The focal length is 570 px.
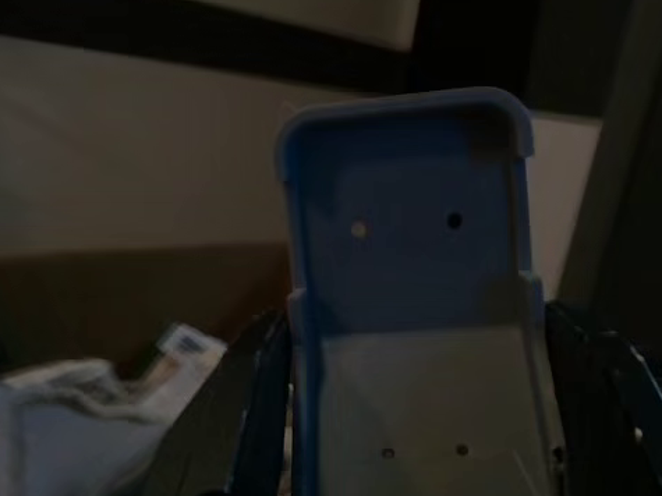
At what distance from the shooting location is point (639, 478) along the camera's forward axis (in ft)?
0.225

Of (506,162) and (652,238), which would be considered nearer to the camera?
(506,162)

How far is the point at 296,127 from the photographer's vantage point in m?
0.108

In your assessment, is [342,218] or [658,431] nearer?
[658,431]

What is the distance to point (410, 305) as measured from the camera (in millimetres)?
110

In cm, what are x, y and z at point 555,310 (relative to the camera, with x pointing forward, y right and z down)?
(10.0, 4.1, 1.1)

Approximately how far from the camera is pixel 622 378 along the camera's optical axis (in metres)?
0.077

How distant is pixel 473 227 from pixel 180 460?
66 mm

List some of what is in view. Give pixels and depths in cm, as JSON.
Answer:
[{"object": "white plastic case", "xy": [407, 305], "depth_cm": 11.0}]

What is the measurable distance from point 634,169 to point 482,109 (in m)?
0.944

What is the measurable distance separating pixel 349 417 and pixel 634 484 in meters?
0.050

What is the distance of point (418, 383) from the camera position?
106 millimetres

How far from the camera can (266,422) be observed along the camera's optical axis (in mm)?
89

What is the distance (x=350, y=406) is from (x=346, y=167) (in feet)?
0.149

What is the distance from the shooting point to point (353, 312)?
111mm

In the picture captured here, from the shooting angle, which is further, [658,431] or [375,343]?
[375,343]

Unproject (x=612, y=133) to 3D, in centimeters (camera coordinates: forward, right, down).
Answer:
(93.2, 47.8, -19.5)

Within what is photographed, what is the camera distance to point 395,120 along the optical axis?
0.107 metres
